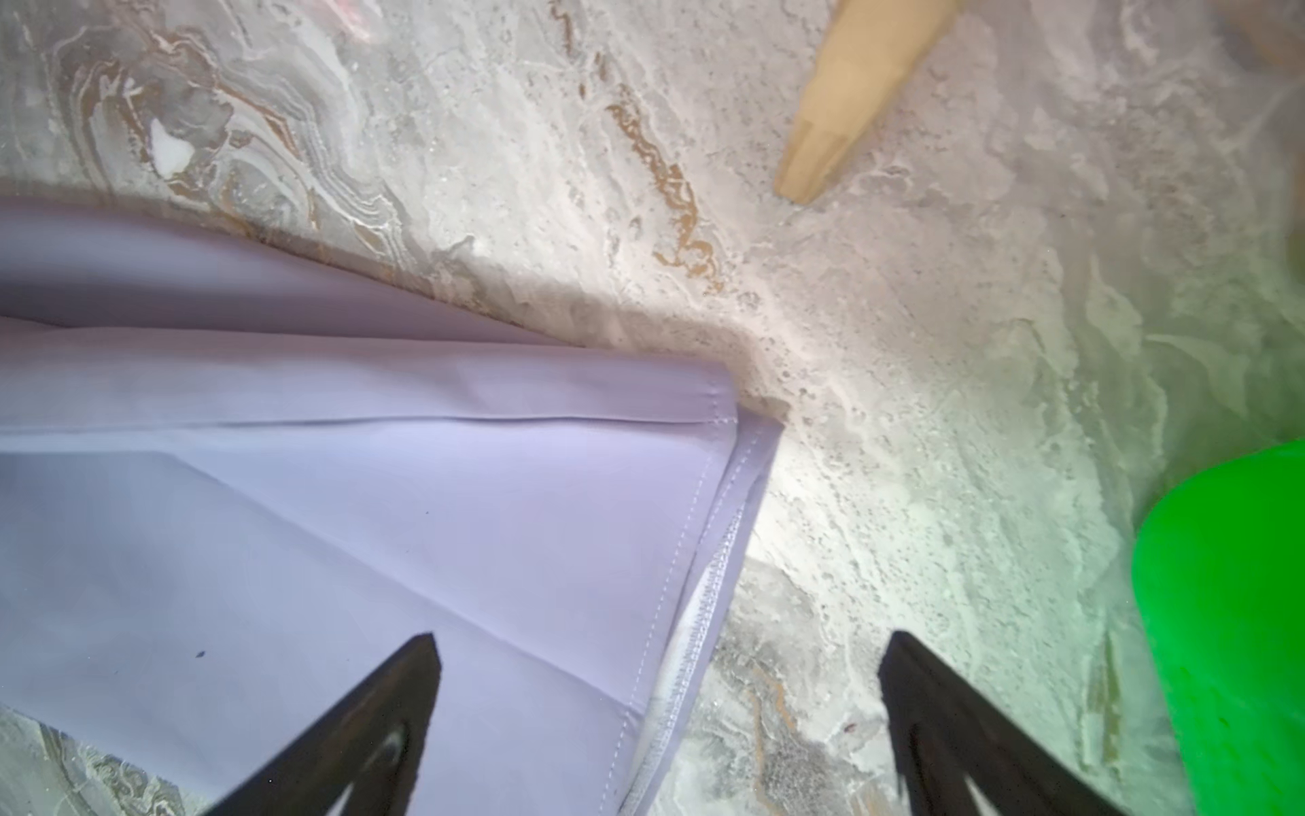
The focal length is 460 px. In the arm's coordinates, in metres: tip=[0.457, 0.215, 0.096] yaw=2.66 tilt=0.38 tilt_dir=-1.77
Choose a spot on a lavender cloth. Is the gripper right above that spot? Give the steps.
Lavender cloth: at (310, 466)
Where the gripper would land: (677, 525)
Gap right in the image ≈ -0.147 m
Gap up in the image ≈ 0.016 m
Image right, in the arm's axes = (cos(yaw), sin(yaw)) = (cos(2.66), sin(2.66)) = (-0.886, 0.463)
Image up, in the arm's axes = (-sin(yaw), cos(yaw)) = (-0.463, -0.886)
Move = gap right × image right + gap up × image up = -0.147 × (-0.886, 0.463) + 0.016 × (-0.463, -0.886) = (0.123, -0.082) m
Target = tip + move = (0.457, 0.215) + (0.123, -0.082) = (0.580, 0.133) m
Distance to move = √(0.123² + (-0.082)²) = 0.148 m
Lined up (within 0.02 m)? 0.148 ≥ 0.02, so no
